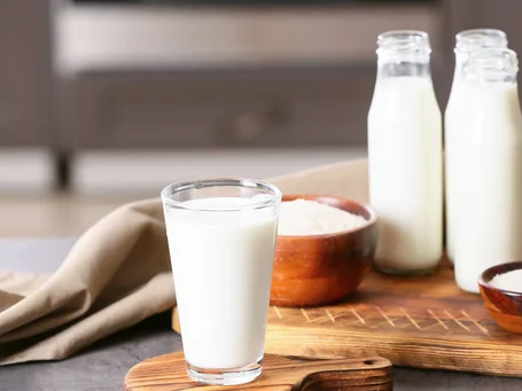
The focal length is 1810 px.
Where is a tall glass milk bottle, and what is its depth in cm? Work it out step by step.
Pixel: (405, 155)
Edges: (400, 31), (410, 272)
Apparent size = sqrt((410 - 400)^2 + (272 - 31)^2) = 241 px
Real size ≈ 21.0 cm
Depth = focal length * real size / apparent size = 1810 * 21.0 / 241 = 157.7 cm
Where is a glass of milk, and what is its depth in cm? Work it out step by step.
Pixel: (221, 272)
Edges: (221, 180), (224, 384)
Apparent size = sqrt((224 - 221)^2 + (384 - 180)^2) = 204 px
Real size ≈ 14.4 cm
Depth = focal length * real size / apparent size = 1810 * 14.4 / 204 = 127.8 cm
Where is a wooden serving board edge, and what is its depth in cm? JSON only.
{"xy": [469, 357], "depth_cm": 137.2}
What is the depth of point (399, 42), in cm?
155.7
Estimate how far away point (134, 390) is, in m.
1.272
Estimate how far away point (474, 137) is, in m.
1.515
